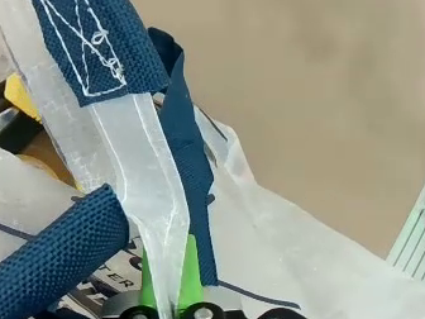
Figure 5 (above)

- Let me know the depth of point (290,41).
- 467 mm
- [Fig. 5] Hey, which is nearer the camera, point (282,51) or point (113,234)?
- point (113,234)
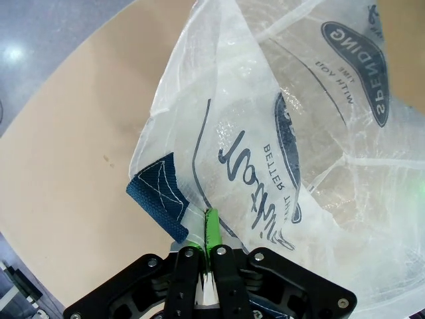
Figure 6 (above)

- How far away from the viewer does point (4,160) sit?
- 327 mm
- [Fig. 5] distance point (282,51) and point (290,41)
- 16 mm
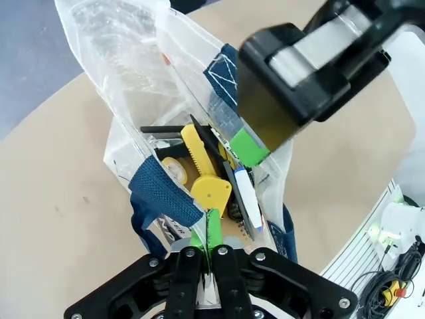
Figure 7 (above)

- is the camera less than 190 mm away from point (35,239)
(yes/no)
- no
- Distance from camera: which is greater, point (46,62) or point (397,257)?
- point (46,62)
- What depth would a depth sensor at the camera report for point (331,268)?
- 613 mm
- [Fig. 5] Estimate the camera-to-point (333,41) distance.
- 495 mm
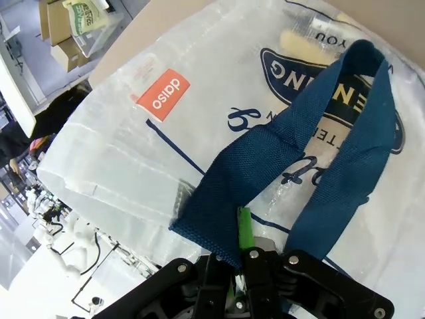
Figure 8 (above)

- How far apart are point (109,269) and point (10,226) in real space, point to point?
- 3330 mm
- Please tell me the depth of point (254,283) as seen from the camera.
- 84 mm
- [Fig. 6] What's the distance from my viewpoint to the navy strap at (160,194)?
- 137 mm
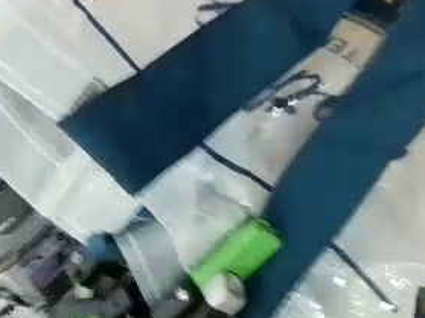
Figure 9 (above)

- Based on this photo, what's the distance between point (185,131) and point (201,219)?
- 37 mm
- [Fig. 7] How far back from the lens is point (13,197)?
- 322 mm
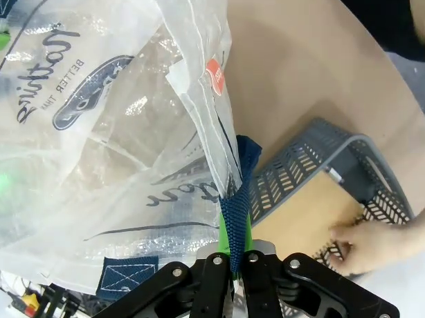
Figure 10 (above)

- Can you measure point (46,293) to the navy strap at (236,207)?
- 985 mm
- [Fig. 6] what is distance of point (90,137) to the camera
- 332 mm
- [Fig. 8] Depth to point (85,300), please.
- 2126 mm
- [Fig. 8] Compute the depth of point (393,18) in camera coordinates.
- 175 mm
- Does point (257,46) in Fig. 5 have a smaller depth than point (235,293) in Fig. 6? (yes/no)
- no
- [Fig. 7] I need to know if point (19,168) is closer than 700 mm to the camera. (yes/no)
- yes
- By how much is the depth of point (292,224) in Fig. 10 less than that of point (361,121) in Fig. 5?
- 81 mm
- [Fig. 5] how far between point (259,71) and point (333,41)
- 111 mm
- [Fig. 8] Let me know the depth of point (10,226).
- 3600 mm
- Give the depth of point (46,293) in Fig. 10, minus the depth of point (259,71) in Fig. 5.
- 246 mm
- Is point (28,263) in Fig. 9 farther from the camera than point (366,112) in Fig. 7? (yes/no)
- yes
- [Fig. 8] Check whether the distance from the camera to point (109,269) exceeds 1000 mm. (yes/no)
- yes
